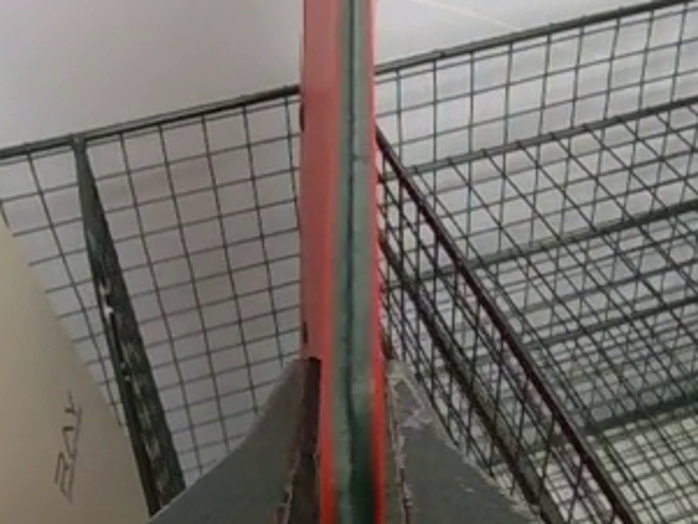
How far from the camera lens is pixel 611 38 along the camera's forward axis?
381mm

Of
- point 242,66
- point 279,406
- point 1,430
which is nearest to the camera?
point 279,406

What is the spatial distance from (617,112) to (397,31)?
0.339 ft

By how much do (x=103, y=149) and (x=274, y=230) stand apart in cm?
7.9

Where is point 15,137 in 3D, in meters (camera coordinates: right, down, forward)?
(-0.118, -0.044, 0.358)

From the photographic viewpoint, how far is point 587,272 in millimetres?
462

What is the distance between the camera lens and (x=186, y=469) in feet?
1.572

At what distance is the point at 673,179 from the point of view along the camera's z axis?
43.7 centimetres

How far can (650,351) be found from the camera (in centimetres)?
51.2

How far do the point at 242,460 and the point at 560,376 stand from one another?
425 millimetres

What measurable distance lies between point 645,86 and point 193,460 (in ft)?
0.867

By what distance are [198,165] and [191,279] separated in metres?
0.054

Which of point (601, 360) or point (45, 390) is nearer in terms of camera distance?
point (45, 390)

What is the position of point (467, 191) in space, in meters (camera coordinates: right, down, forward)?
(0.049, -0.029, 0.412)

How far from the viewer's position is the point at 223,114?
0.363 meters

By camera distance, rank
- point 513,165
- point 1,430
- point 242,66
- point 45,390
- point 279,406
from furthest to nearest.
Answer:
1. point 513,165
2. point 242,66
3. point 45,390
4. point 1,430
5. point 279,406

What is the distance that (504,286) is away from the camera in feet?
1.486

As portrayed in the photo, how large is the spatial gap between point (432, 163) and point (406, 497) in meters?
0.310

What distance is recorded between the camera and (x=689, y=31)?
387 millimetres

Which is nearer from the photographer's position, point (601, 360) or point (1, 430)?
point (1, 430)

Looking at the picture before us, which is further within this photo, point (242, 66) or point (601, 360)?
point (601, 360)

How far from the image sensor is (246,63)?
0.358m

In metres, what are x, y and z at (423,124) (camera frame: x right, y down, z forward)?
(0.029, -0.053, 0.387)
